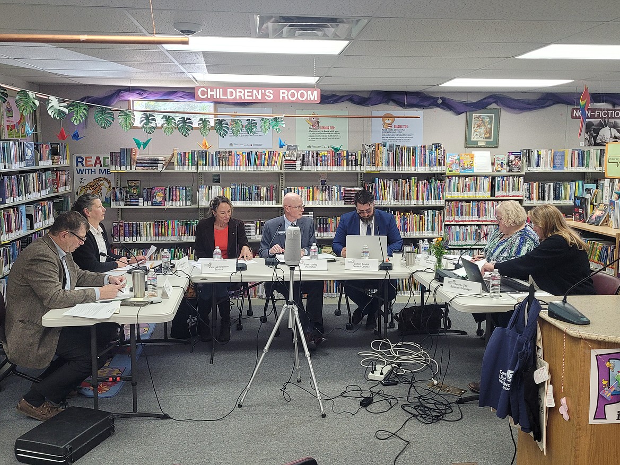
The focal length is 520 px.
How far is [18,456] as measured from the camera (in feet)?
9.49

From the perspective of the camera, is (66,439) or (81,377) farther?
(81,377)

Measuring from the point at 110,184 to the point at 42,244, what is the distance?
3.24 meters

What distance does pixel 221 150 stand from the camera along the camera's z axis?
6489 mm

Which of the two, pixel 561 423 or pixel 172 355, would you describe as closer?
pixel 561 423

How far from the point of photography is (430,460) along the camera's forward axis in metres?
2.93

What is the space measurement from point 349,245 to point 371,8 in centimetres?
222

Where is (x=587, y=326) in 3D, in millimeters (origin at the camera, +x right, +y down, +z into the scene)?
(1105, 373, 2066)

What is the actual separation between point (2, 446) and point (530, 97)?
6.78 metres

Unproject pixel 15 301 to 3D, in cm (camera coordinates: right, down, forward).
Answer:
(-190, 45, 336)

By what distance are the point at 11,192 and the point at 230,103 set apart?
2757 millimetres

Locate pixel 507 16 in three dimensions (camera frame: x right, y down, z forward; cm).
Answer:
(115, -127, 304)

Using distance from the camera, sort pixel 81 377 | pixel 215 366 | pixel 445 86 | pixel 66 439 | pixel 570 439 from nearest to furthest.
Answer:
1. pixel 570 439
2. pixel 66 439
3. pixel 81 377
4. pixel 215 366
5. pixel 445 86

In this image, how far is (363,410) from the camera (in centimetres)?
354

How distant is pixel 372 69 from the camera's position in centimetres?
489

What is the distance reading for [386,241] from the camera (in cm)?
463

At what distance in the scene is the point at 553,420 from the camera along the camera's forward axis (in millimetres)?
2208

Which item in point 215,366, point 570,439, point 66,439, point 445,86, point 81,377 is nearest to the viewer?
point 570,439

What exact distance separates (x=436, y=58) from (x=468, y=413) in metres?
2.80

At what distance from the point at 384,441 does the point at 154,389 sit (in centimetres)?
177

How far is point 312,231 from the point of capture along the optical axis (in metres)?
5.38

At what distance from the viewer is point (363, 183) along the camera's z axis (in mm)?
6586

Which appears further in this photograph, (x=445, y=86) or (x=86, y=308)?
(x=445, y=86)
